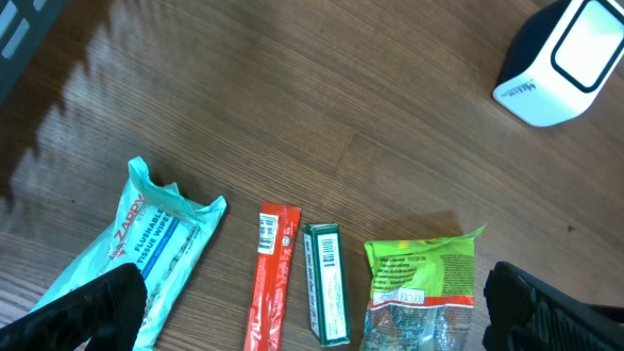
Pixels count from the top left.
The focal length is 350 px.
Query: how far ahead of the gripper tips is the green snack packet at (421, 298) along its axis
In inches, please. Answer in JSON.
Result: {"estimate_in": 5.8}
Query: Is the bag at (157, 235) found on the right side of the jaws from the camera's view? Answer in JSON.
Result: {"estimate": false}
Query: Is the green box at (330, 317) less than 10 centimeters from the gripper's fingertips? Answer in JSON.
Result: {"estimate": false}
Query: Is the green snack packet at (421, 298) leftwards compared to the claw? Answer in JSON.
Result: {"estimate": false}
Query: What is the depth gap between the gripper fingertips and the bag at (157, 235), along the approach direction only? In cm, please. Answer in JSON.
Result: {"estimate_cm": 12.2}
